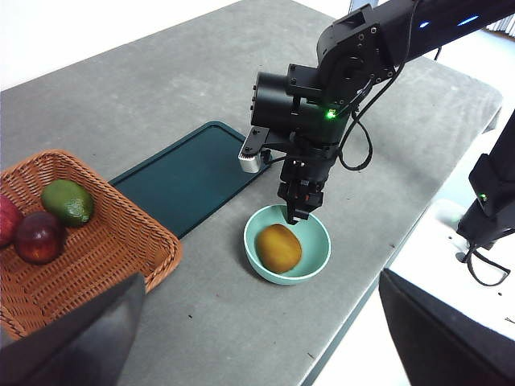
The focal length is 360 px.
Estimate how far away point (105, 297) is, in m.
0.102
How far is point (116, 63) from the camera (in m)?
0.837
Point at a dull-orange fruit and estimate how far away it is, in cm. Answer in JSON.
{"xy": [279, 247], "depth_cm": 50.2}
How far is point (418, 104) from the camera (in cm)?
83.4
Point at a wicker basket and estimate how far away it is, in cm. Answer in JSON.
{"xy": [97, 256], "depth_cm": 50.5}
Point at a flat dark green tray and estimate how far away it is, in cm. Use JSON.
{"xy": [186, 173], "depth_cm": 63.1}
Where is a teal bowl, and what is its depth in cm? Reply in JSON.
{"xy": [315, 258], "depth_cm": 50.9}
